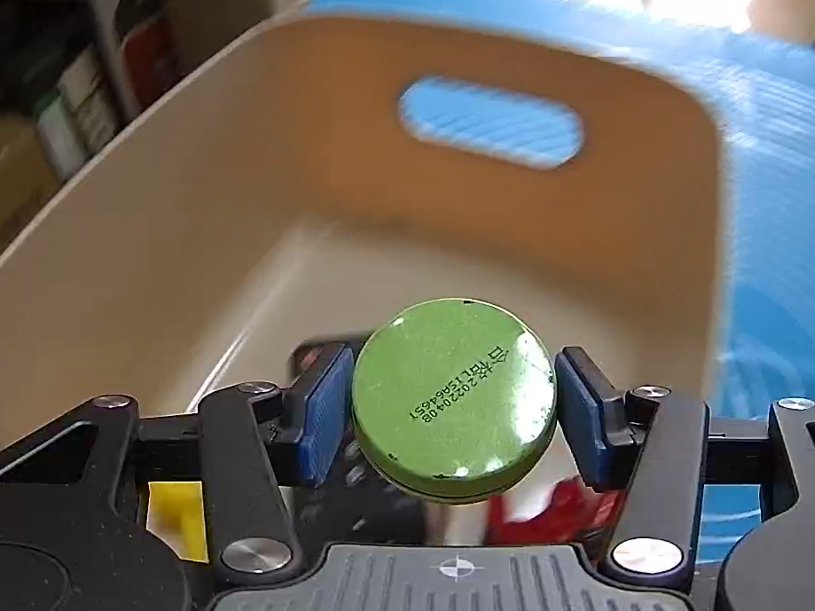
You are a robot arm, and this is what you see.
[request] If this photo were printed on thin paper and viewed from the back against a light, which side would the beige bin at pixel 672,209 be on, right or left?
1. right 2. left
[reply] 2
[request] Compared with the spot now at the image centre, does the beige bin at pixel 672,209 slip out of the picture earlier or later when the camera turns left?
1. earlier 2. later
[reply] 1
